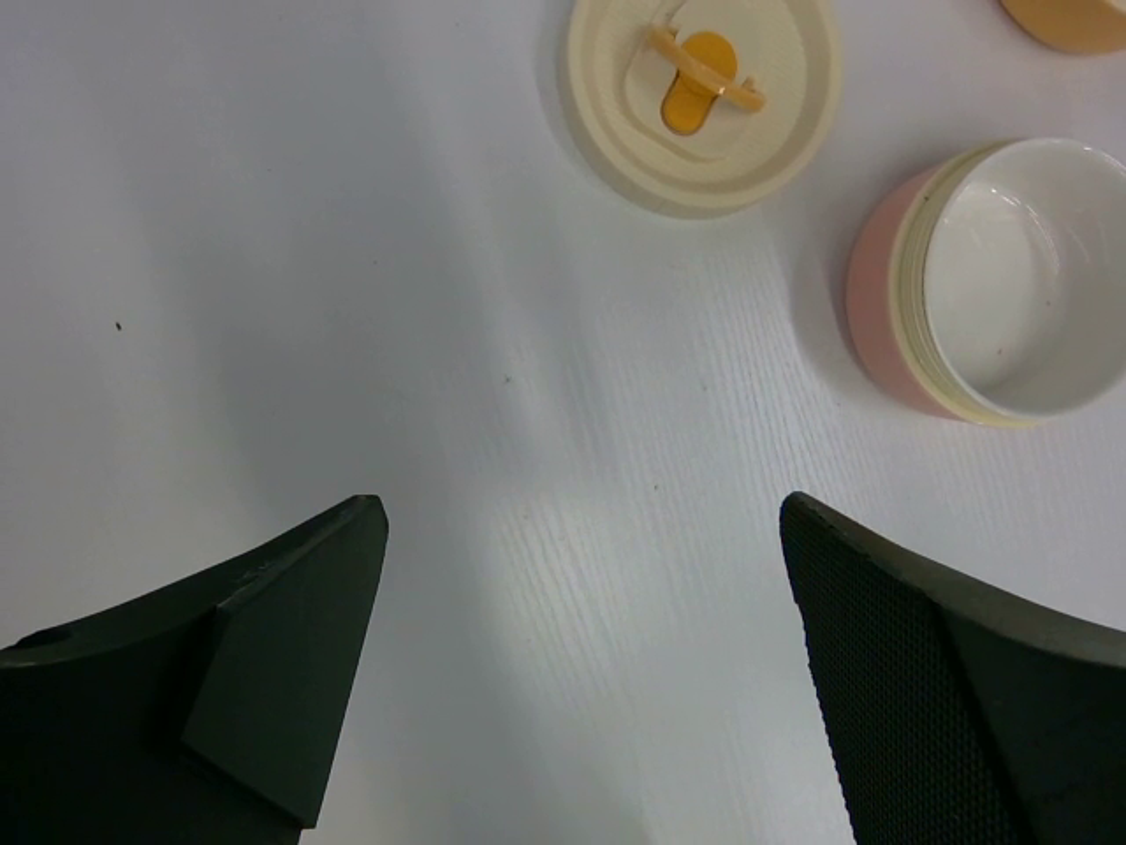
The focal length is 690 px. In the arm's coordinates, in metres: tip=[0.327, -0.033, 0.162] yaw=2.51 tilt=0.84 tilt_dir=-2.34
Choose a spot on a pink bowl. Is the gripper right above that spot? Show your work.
Pink bowl: pixel (873, 268)
Spot straight below the gripper: (530, 457)
Offset right in the image ≈ 0.139 m
Offset up in the image ≈ 0.077 m
Image right, in the arm's axes = (cos(yaw), sin(yaw)) = (cos(2.51), sin(2.51)) = (-0.807, 0.590)
Image up, in the arm's axes = (-sin(yaw), cos(yaw)) = (-0.590, -0.807)
Move = offset right × image right + offset up × image up = 0.139 × (-0.807, 0.590) + 0.077 × (-0.590, -0.807) = (-0.158, 0.020) m
Goal = tip + move = (0.327, -0.033) + (-0.158, 0.020) = (0.169, -0.013) m
Distance to move = √((-0.158)² + 0.020²) = 0.159 m
Lined up (within 0.02 m)? 0.159 ≥ 0.02, so no
